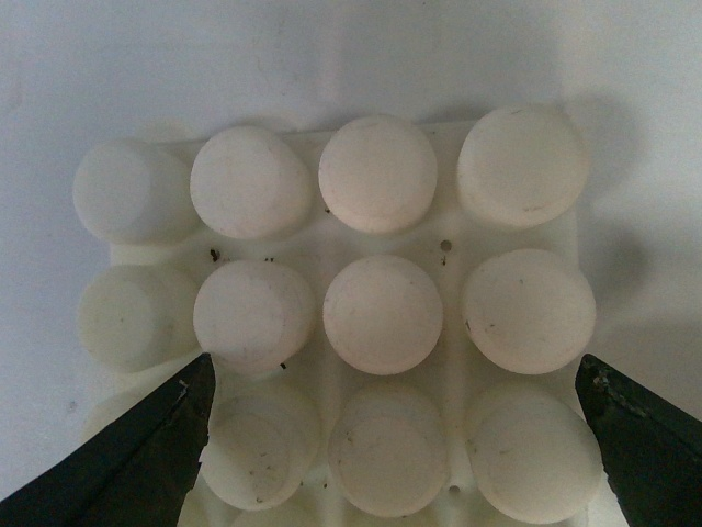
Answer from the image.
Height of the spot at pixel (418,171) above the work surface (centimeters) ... 3
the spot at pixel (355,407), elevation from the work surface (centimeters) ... 3
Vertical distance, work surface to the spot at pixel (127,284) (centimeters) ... 3
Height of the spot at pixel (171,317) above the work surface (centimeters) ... 3
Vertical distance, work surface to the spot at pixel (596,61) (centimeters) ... 0
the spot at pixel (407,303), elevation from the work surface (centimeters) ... 3
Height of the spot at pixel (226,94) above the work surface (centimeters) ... 0
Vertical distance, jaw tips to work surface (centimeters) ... 2
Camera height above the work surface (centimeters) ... 12
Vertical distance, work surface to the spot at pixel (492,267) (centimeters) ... 3
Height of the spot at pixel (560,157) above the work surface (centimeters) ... 3
